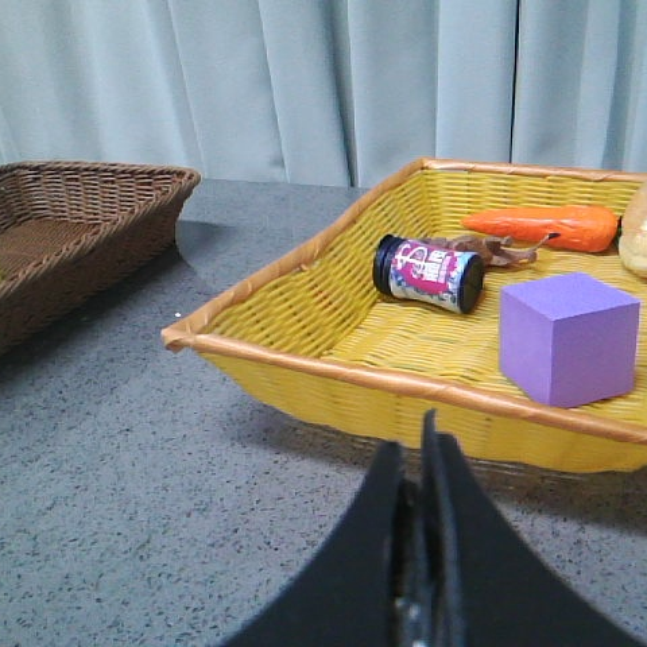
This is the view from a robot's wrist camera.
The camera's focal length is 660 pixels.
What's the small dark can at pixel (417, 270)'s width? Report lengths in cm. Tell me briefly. Something like 4.4 centimetres.
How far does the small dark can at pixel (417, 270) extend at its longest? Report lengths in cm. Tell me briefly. Somewhere around 8.7 centimetres.
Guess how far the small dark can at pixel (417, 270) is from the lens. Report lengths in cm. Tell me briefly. 50.7 centimetres from the camera.
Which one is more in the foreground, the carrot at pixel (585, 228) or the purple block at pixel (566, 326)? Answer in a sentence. The purple block is in front.
